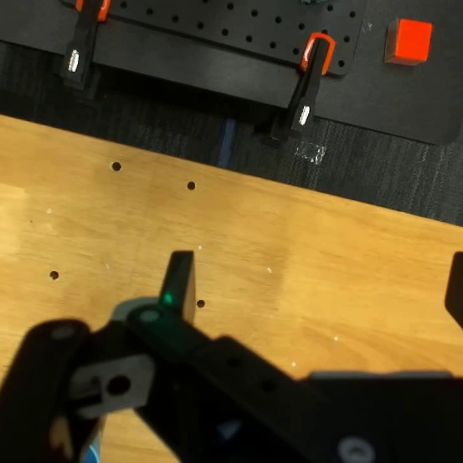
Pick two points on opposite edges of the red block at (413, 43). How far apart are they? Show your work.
Physical span ≈ 4.7 cm
Opposite edges: (386, 39), (430, 46)
Span in pixels = √((430 − 386)² + (46 − 39)²) = 45 px
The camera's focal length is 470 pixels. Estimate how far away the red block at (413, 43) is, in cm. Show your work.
Distance from the camera = focal length × physical span ÷ span in pixels = 470 × 4.7 ÷ 45 = 49.1 cm
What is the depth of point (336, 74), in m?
0.51
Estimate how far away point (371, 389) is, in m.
0.09
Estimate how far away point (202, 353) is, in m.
0.09
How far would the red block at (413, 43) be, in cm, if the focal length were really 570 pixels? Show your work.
Distance from the camera = focal length × physical span ÷ span in pixels = 570 × 4.7 ÷ 45 = 59.5 cm
